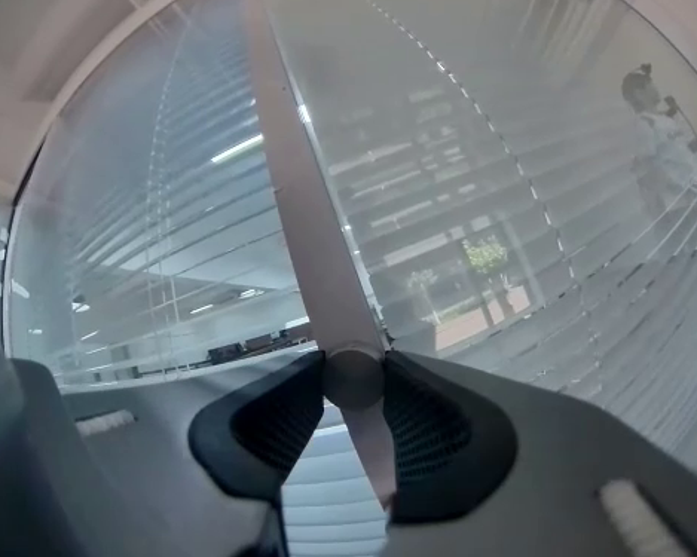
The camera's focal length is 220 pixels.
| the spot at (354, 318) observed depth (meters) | 0.111 |
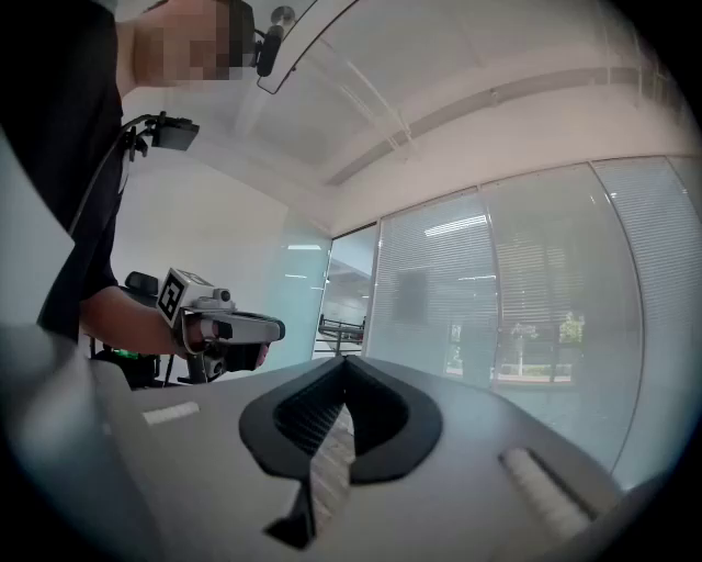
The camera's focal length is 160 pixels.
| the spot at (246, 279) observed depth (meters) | 1.445 |
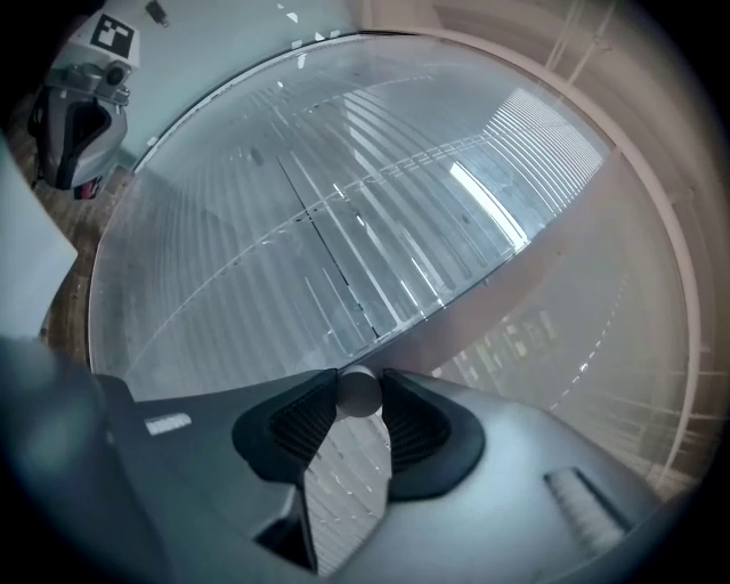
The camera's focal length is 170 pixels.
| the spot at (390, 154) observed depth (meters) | 0.172 |
